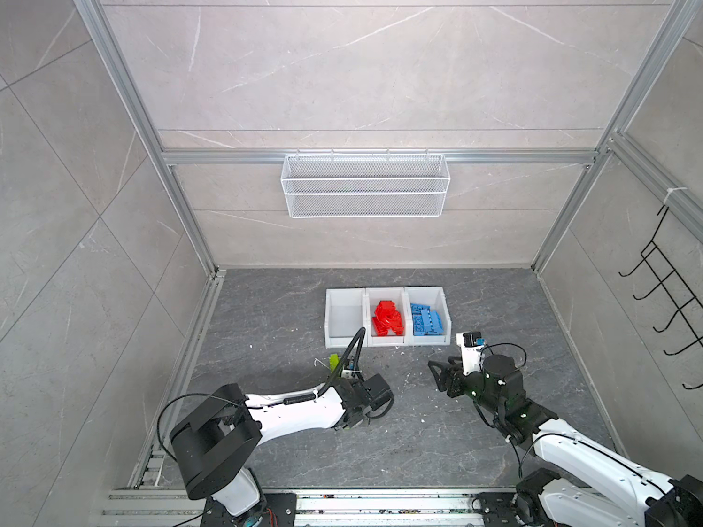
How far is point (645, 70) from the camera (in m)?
0.78
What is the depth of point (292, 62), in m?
0.77
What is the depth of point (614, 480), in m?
0.47
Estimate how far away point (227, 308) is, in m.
1.12
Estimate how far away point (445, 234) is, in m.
1.17
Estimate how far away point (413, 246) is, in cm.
119.9
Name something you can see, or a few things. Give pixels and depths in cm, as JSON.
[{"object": "blue brick", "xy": [427, 321], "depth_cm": 101.3}, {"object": "white wire mesh basket", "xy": [412, 189], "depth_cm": 90.3}, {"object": "black wire hook rack", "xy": [652, 254], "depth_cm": 79.1}]
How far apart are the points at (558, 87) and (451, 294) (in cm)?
62.2
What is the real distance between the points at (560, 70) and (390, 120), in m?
0.41
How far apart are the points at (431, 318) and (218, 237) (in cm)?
76.2
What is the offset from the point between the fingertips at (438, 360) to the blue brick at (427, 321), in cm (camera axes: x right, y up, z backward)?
0.6, 8.2, -17.1
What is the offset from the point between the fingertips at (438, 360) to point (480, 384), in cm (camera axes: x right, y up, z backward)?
5.7, -2.7, 12.9
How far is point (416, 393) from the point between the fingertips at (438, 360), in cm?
14.5
